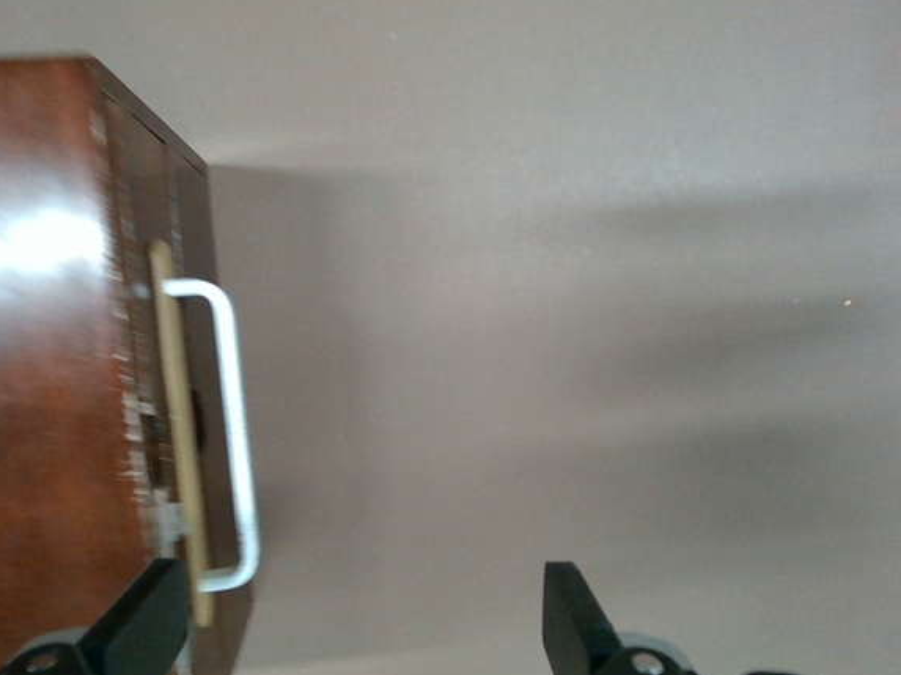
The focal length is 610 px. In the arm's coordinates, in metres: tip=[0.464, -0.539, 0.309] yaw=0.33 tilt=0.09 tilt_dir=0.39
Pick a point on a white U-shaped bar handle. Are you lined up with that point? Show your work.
White U-shaped bar handle: at (217, 579)
Spot straight below the gripper: (354, 411)
Error right in the picture: about -0.075 m
Error up in the picture: about -0.062 m
Picture right, in the arm's axes = (cos(yaw), sin(yaw)) = (cos(0.33), sin(0.33)) = (0.946, 0.324)
Picture up, in the arm's axes = (-sin(yaw), cos(yaw)) = (-0.324, 0.946)
Move = error right * picture right + error up * picture up = -0.075 * (0.946, 0.324) + (-0.062) * (-0.324, 0.946) = (-0.051, -0.083) m
New position = tip + move = (0.464, -0.539) + (-0.051, -0.083) = (0.413, -0.622) m
Length of the move = sqrt((-0.051)^2 + (-0.083)^2) = 0.097 m
Lined up (within 0.02 m)? 0.097 >= 0.02, so no
